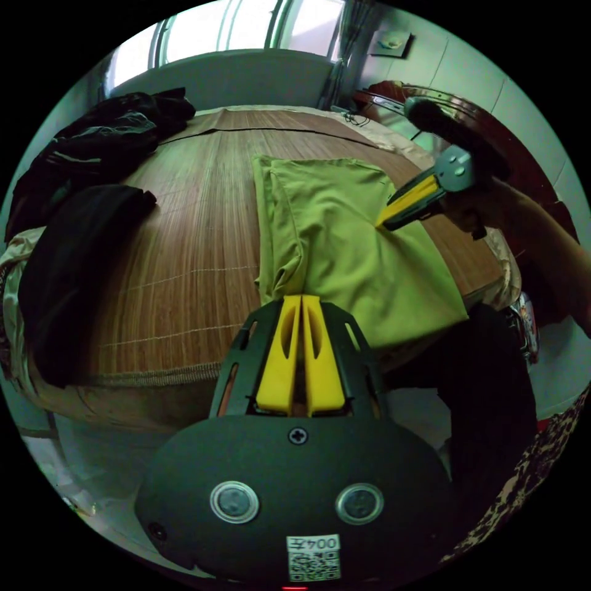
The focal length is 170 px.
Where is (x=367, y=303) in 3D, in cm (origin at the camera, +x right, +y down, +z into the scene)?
(9.0, 0.4, 21.0)

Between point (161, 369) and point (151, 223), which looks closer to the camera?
point (161, 369)

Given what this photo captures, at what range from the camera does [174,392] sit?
15.0cm

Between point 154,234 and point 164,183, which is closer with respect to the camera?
point 154,234

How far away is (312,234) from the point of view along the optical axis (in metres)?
0.24

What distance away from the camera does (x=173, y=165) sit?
1.091 feet

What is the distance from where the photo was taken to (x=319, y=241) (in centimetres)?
24.6

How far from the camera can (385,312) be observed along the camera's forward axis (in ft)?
0.68

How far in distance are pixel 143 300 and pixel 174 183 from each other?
1.017ft

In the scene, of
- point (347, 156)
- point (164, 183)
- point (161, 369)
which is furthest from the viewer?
point (347, 156)

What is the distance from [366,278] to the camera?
0.751ft

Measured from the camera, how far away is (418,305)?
22.7 centimetres

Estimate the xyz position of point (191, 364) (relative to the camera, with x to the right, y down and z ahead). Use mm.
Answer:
(-114, 70, 160)

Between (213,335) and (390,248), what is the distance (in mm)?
304

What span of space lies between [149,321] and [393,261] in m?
0.37

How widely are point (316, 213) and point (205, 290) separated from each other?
21.4 cm

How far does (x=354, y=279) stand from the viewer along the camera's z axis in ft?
0.74

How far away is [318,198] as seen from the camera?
0.30 metres

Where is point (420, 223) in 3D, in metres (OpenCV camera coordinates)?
(0.310, -0.192, 0.345)

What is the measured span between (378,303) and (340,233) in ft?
0.42

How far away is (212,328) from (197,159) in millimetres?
507

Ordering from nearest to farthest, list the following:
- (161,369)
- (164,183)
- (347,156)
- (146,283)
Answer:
(161,369) → (146,283) → (164,183) → (347,156)

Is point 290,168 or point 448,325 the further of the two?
point 290,168
